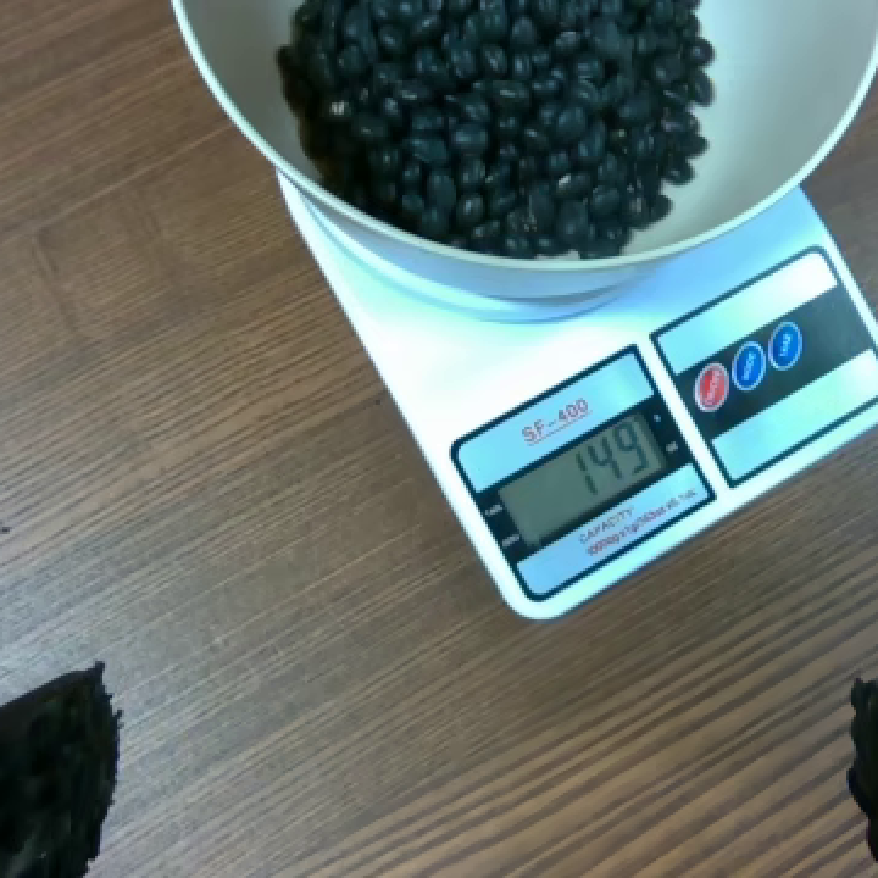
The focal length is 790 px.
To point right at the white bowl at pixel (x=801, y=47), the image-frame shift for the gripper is up.
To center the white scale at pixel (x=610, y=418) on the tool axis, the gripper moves 34 millimeters right and 30 millimeters down.
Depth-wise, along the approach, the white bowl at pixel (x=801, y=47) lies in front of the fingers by 165 millimeters.
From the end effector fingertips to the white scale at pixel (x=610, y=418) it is 161 millimeters.
